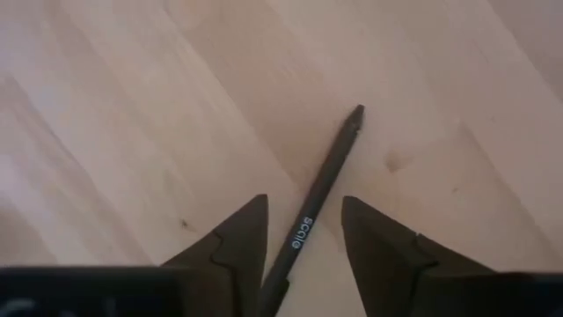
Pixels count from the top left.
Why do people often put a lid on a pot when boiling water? A lid traps heat, so the water boils sooner.
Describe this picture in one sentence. A dark pen with pale lettering lies on a light wooden surface, with the two black fingers of a gripper on either side of it.
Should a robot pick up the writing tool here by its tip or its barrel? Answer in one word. Barrel
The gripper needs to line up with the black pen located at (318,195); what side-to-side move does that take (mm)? 9 millimeters to the right
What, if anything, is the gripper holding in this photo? Nothing; its fingers are open
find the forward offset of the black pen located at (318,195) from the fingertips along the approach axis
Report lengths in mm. Approx. 43 millimeters
